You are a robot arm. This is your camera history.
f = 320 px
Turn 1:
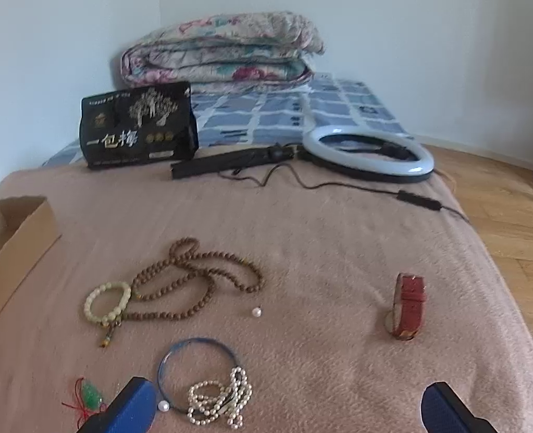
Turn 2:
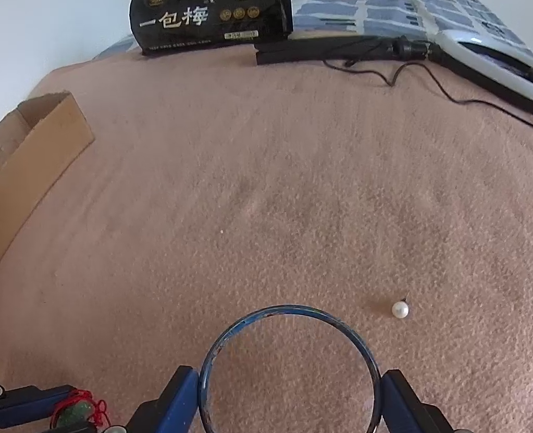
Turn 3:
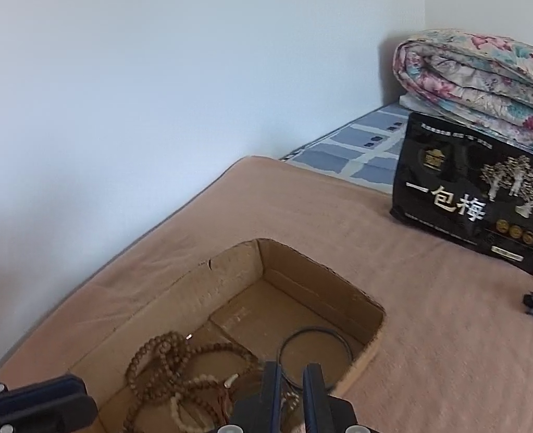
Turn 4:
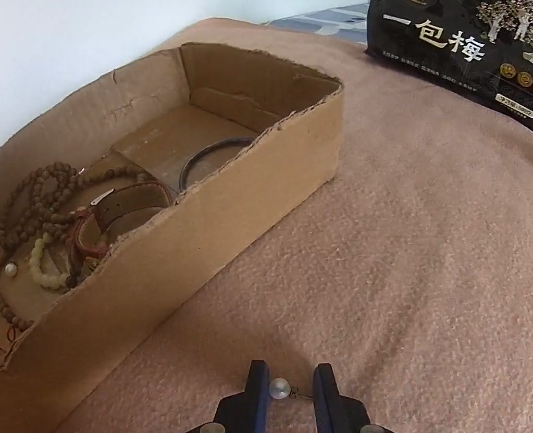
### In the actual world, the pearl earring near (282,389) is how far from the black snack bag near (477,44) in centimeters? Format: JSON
{"answer_cm": 35.7}

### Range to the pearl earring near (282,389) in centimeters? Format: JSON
{"answer_cm": 11.1}

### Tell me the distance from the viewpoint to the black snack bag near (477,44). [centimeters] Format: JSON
{"answer_cm": 24.7}

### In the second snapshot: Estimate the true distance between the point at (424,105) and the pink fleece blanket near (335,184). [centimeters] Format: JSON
{"answer_cm": 14.9}

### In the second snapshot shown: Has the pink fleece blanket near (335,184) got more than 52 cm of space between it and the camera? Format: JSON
{"answer": false}

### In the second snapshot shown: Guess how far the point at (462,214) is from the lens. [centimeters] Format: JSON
{"answer_cm": 18.2}

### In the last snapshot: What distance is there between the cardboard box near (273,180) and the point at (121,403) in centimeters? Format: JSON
{"answer_cm": 12.1}

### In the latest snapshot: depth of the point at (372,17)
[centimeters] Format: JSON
{"answer_cm": 29.4}

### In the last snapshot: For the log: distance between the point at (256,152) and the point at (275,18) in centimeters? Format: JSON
{"answer_cm": 62.4}

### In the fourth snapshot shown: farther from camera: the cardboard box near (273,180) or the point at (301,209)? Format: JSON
{"answer": "point at (301,209)"}

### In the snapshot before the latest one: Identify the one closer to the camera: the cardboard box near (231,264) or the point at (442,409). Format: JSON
{"answer": "point at (442,409)"}

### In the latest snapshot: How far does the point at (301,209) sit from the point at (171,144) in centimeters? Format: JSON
{"answer_cm": 11.2}

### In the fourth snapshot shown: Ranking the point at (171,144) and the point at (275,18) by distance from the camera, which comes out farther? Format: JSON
{"answer": "point at (275,18)"}

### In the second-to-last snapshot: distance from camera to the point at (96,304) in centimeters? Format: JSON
{"answer_cm": 36.6}

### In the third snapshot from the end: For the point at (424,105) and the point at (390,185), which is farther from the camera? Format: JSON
{"answer": "point at (424,105)"}

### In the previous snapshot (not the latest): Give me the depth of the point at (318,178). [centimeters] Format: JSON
{"answer_cm": 53.9}

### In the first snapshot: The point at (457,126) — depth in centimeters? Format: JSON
{"answer_cm": 153.4}

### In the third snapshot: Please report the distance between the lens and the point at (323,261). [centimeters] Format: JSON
{"answer_cm": 38.0}

